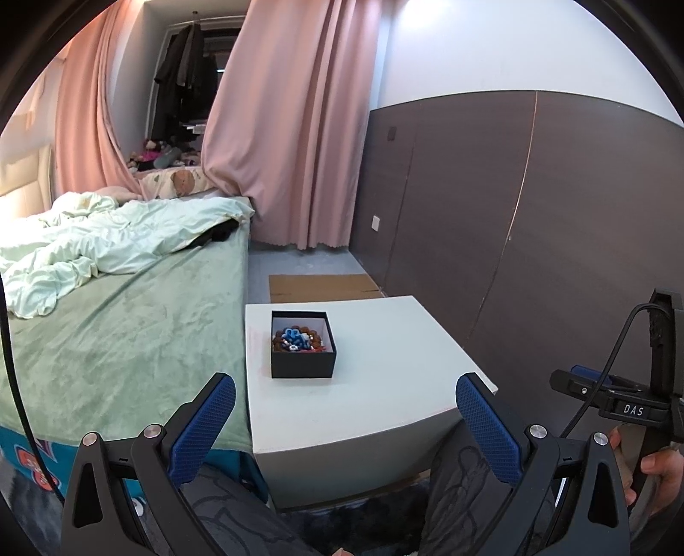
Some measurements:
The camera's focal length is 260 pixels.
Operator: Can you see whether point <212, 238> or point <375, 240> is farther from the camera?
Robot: Point <375, 240>.
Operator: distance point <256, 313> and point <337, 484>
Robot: 412 millimetres.
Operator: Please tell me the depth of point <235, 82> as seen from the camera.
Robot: 1188 millimetres.
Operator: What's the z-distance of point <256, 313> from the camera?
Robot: 570 millimetres.
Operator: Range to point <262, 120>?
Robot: 1421 millimetres.
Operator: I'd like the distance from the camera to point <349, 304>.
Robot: 659 millimetres.
